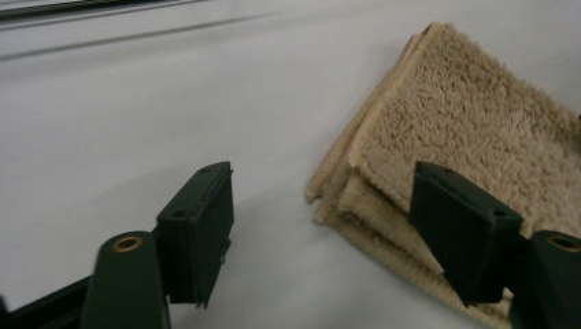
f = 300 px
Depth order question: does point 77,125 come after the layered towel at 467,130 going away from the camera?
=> no
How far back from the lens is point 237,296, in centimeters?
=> Point 237,296 lies at roughly 10.9 centimeters from the camera.
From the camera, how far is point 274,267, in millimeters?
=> Measured from the camera, point 274,267 is 116 millimeters away.
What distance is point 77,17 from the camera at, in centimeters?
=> Point 77,17 has a depth from the camera of 15.6 centimeters.
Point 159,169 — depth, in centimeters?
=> The estimated depth of point 159,169 from the camera is 12.6 centimeters.
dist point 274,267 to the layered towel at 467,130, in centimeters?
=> The straight-line distance between point 274,267 and the layered towel at 467,130 is 12.6 centimeters.
